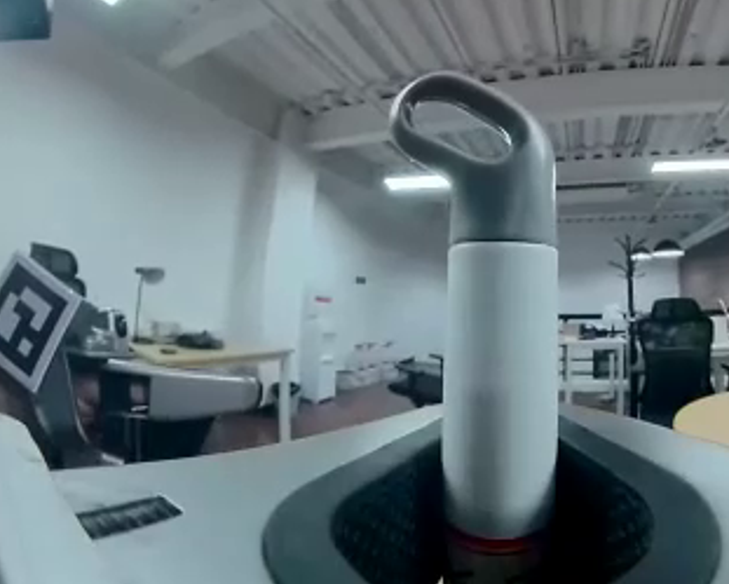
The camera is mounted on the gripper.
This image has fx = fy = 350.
Prompt: If I'm looking through this camera, how far away is pixel 411,292?
Response: Pixel 411,292 is at a depth of 726 centimetres.

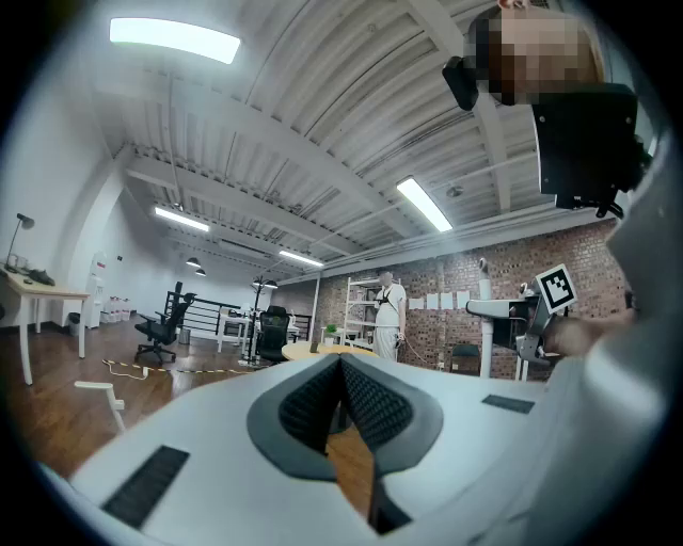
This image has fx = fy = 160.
Prompt: If I'm looking through this camera, how far away is pixel 311,306?
Response: Pixel 311,306 is at a depth of 671 centimetres.

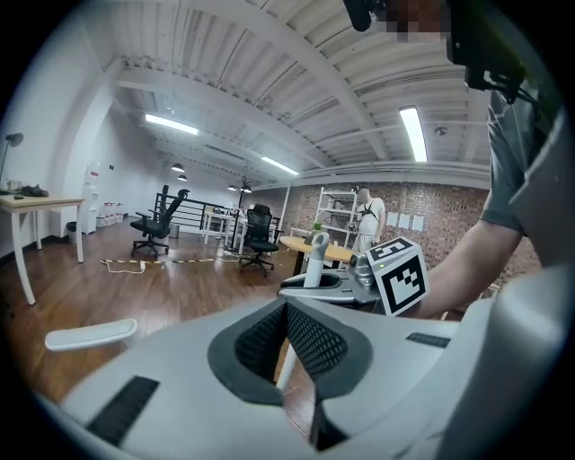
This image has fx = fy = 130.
Prompt: If I'm looking through this camera, how far away is pixel 296,193?
Response: Pixel 296,193 is at a depth of 604 centimetres.

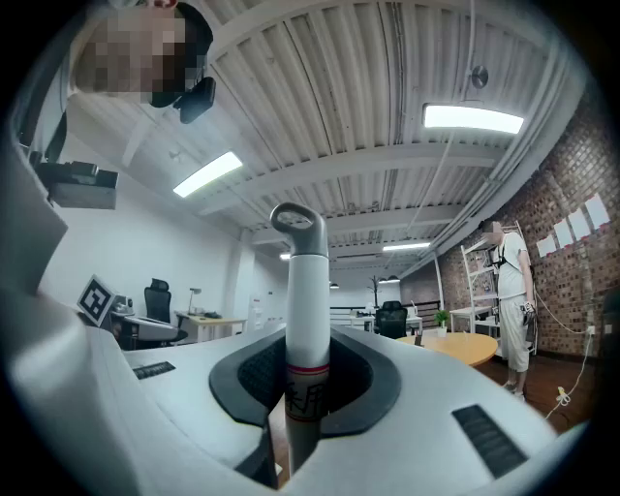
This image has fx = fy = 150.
Prompt: If I'm looking through this camera, how far away is pixel 231,187?
Response: Pixel 231,187 is at a depth of 276 centimetres.

